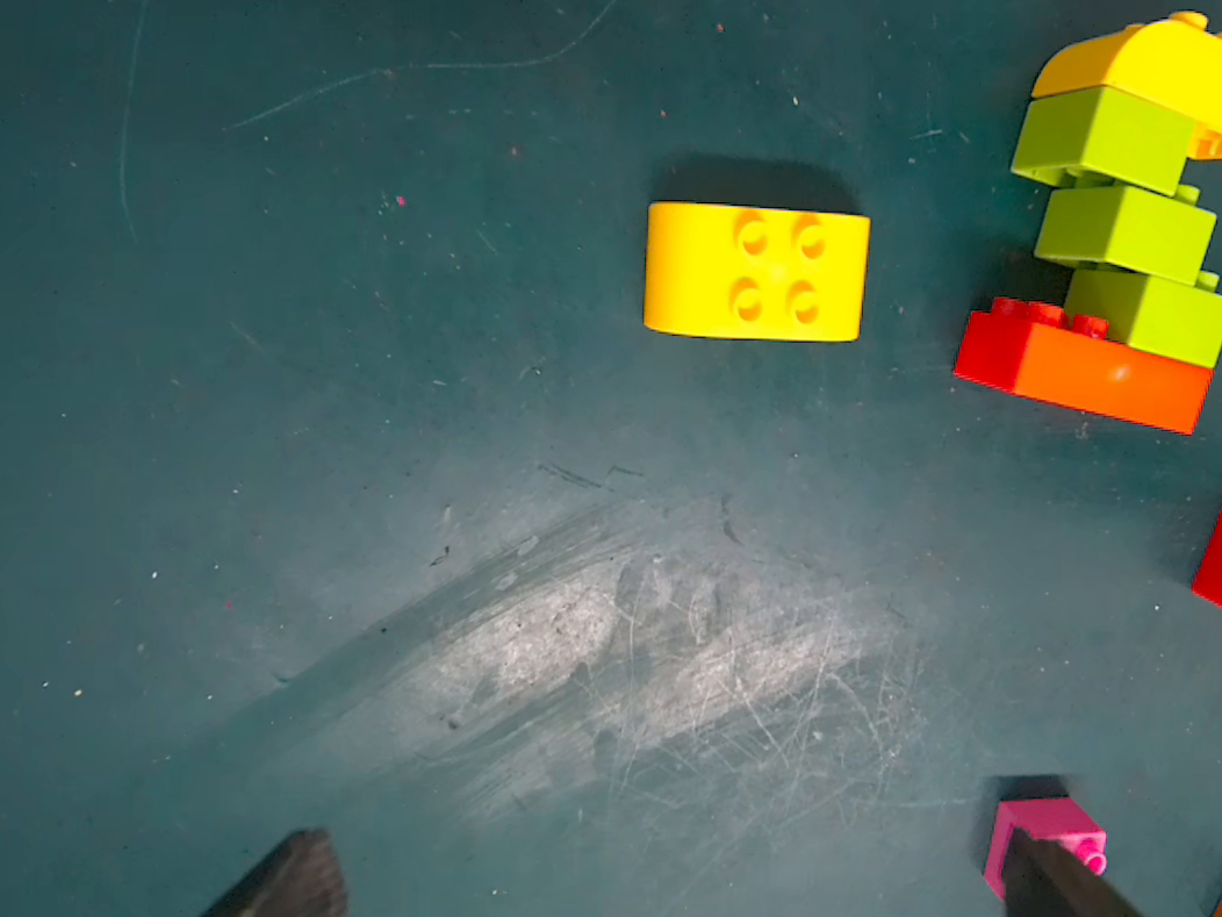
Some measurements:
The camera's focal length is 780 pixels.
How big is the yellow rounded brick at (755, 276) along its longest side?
2.3 in
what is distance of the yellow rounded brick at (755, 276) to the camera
8.1 in
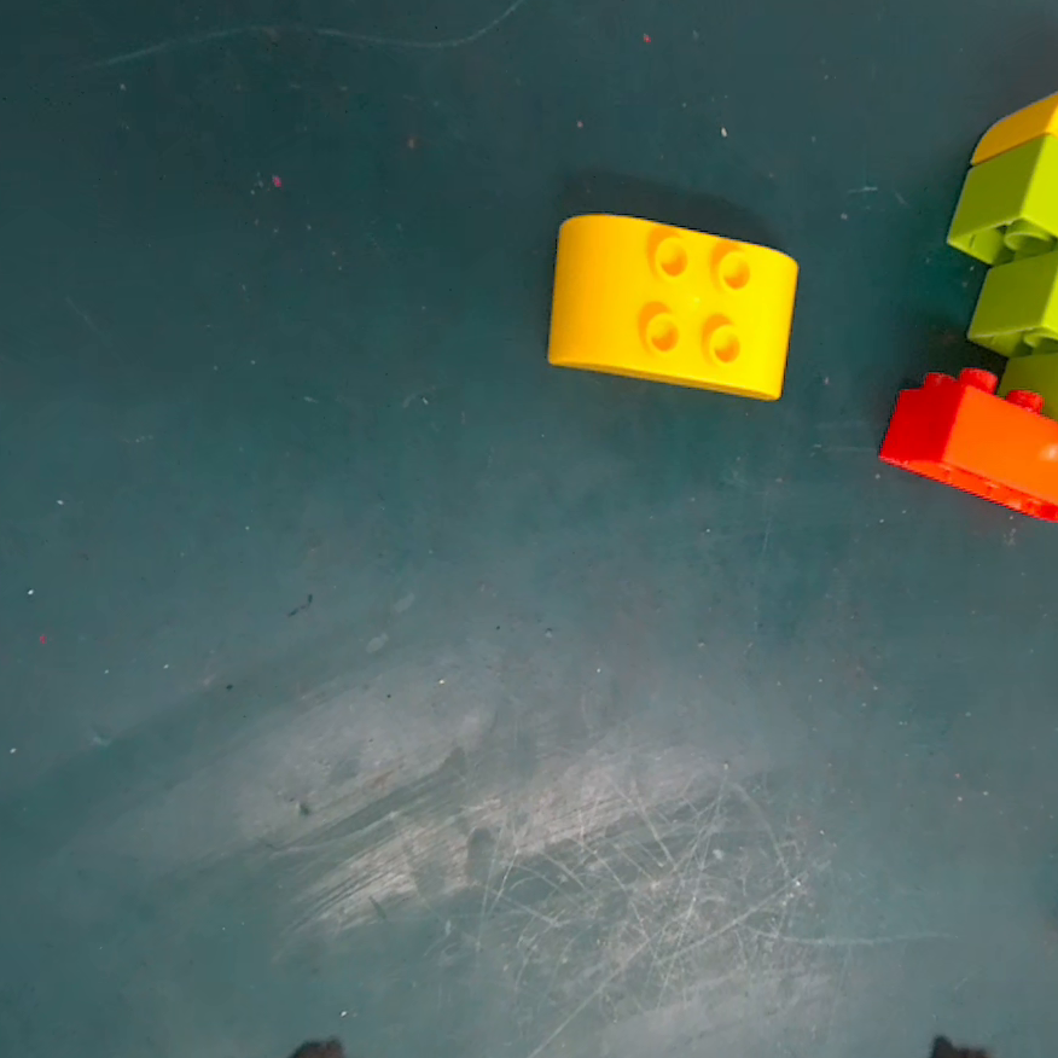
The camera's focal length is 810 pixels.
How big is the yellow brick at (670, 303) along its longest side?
2.3 in
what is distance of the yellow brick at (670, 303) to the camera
7.7 in
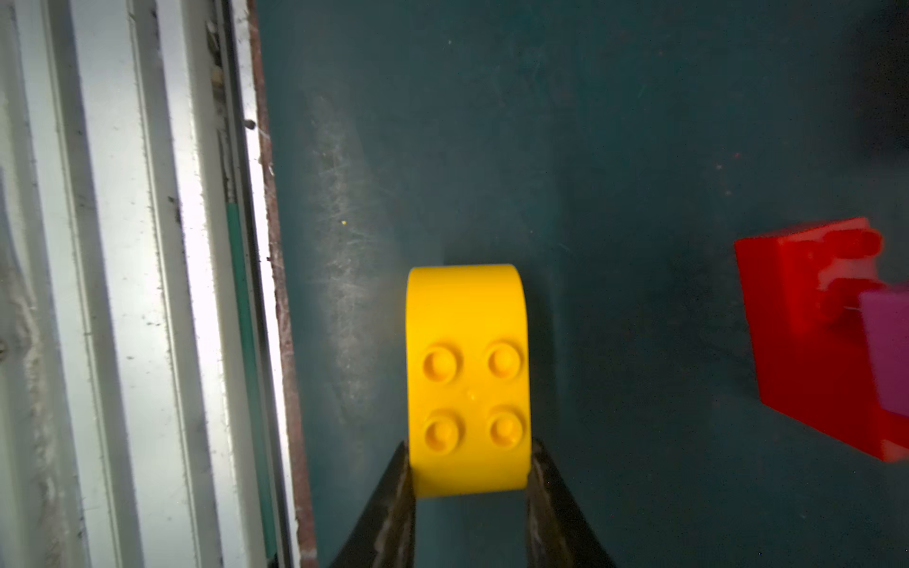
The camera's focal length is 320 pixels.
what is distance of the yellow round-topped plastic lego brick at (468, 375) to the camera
3.3 in
